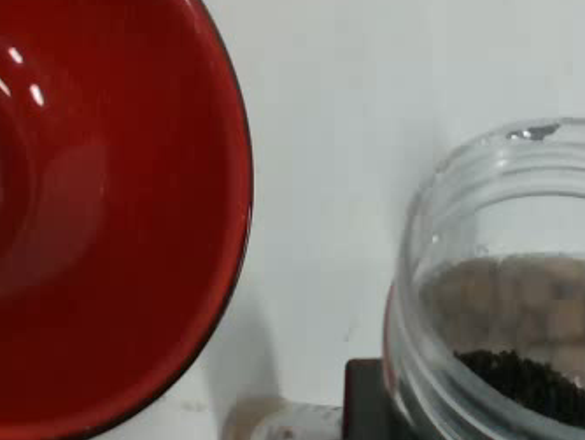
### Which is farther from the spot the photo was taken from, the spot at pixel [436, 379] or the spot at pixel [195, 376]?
the spot at pixel [195, 376]

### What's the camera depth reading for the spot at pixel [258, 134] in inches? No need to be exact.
17 inches

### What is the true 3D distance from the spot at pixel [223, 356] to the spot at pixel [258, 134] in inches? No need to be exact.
4 inches

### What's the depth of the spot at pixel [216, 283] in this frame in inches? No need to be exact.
13 inches

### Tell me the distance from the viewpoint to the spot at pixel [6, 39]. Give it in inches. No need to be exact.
13 inches

